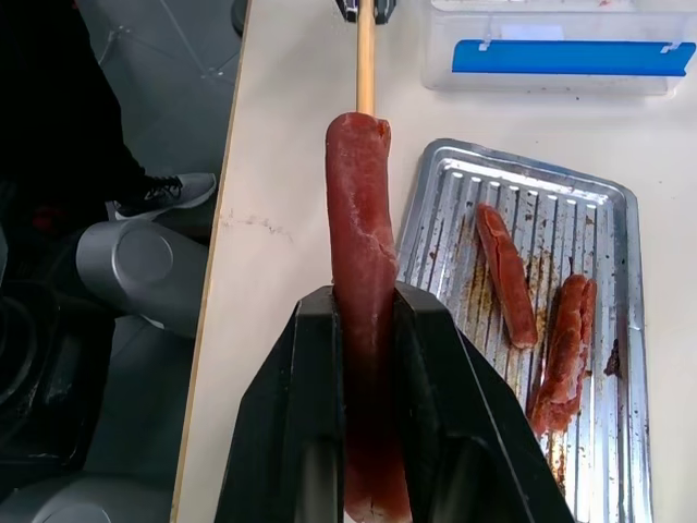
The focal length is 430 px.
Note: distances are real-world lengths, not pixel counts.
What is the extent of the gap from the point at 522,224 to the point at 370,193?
0.20 m

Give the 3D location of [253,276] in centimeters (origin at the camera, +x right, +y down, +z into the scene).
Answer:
(-5.3, 0.9, 25.4)

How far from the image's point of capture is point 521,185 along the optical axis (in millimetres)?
276

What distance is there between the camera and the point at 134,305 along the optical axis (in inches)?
15.36

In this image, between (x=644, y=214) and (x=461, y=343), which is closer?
(x=461, y=343)

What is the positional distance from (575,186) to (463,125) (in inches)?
3.37

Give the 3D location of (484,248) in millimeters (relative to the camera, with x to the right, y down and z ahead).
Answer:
(84, -7, 257)

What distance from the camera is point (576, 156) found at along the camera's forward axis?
0.29 metres

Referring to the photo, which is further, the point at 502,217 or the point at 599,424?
the point at 502,217

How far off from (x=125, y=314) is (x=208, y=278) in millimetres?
210

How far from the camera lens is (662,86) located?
298 millimetres

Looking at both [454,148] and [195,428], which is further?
[454,148]

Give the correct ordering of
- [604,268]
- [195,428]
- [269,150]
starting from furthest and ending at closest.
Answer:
[269,150], [604,268], [195,428]

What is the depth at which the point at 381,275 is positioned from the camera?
0.271 ft

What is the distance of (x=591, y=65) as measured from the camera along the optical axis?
27.7 cm

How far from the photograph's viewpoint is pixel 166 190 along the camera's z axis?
109.1 centimetres

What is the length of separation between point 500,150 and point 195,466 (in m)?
0.27

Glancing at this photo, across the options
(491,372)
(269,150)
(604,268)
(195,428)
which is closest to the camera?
(491,372)

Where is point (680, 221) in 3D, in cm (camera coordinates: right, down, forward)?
(21.1, -2.5, 26.8)

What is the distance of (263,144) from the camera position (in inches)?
11.80

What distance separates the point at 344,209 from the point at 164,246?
36.4 cm

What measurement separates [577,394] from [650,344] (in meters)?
0.06

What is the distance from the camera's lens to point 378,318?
0.08 meters
